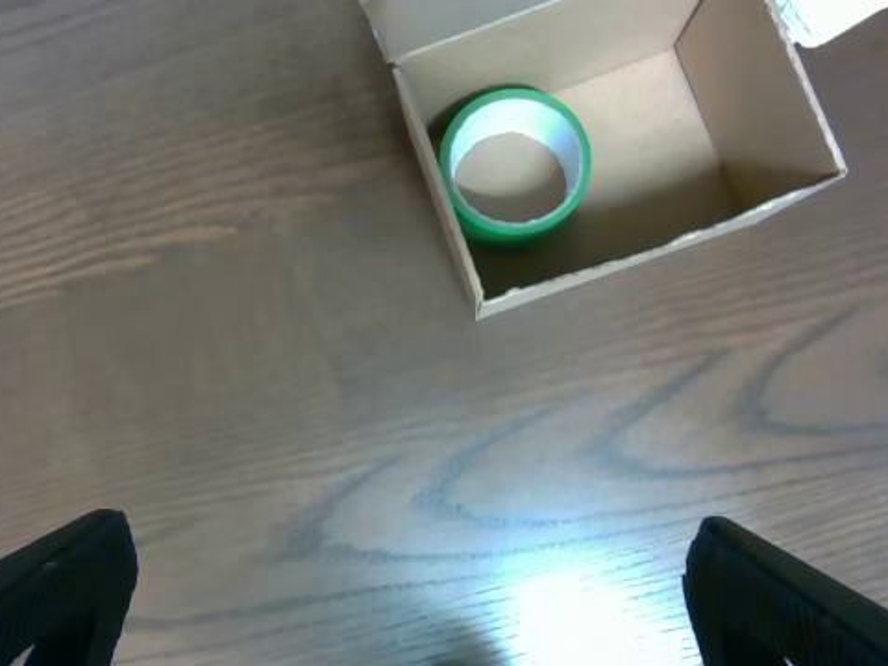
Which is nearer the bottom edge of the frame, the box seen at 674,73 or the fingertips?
the fingertips
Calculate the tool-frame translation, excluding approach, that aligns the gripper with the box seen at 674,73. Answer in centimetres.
18.0 to the right / 5.3 up
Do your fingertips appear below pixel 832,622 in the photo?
no
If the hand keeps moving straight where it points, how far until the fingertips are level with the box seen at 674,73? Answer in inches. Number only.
14.4
